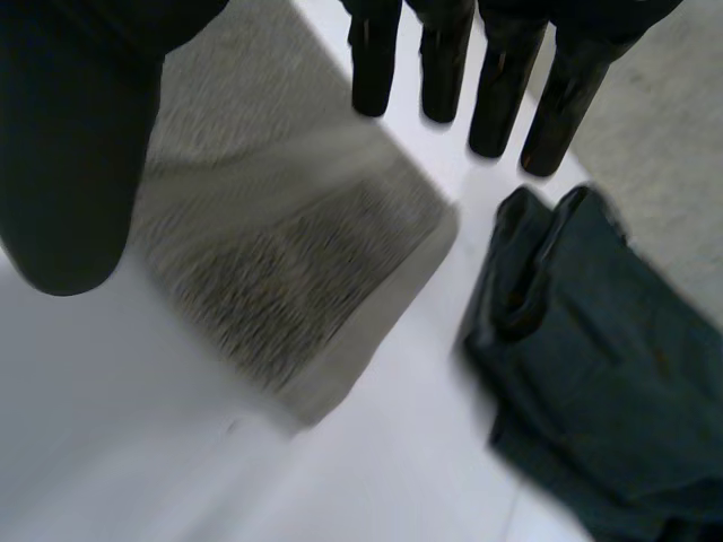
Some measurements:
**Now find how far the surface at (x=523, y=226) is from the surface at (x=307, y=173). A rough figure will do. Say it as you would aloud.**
Sixteen centimetres

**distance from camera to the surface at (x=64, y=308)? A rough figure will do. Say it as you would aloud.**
Fourteen centimetres

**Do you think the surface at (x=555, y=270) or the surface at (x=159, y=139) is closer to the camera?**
The surface at (x=159, y=139)

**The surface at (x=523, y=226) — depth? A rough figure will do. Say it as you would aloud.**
Thirty-one centimetres

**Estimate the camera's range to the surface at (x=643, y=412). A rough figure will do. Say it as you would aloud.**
Twenty-two centimetres

